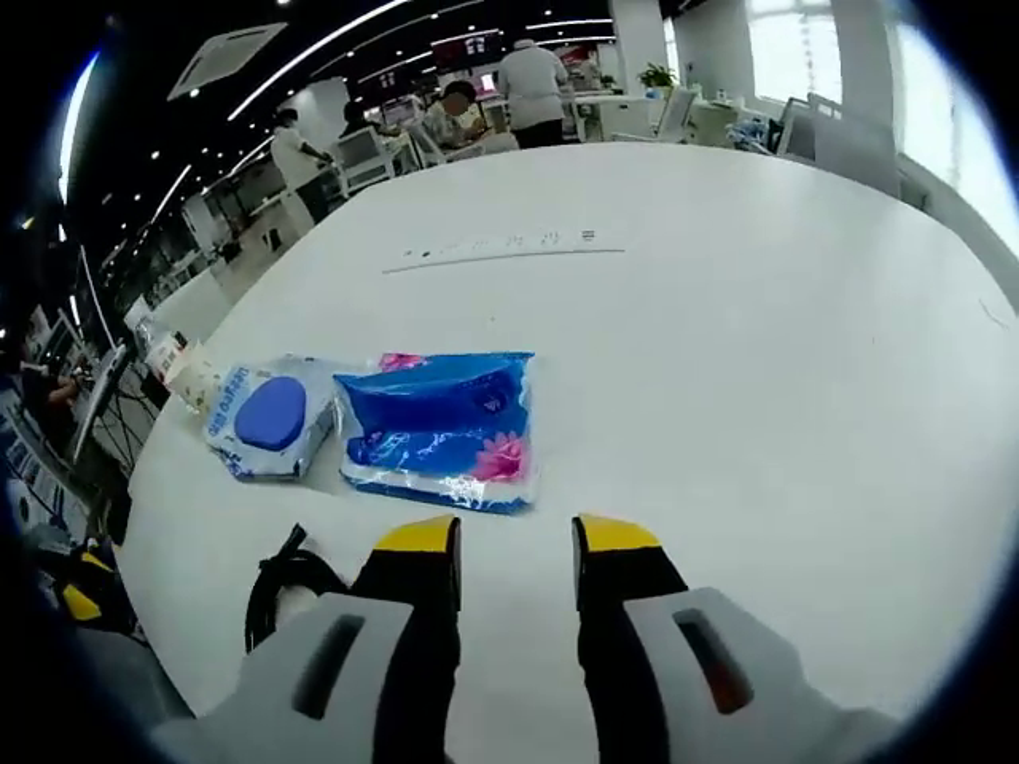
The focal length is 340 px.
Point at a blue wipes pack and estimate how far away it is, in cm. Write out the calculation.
Location: (437, 425)
Endpoints: (434, 355), (434, 502)
Apparent span = 502 - 355 = 147 px
True span ≈ 8.3 cm
Distance from the camera = focal length · true span / apparent span = 340 · 8.3 / 147 = 19.2 cm
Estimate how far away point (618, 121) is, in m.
2.00
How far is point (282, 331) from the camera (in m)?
0.36
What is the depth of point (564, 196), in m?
0.43
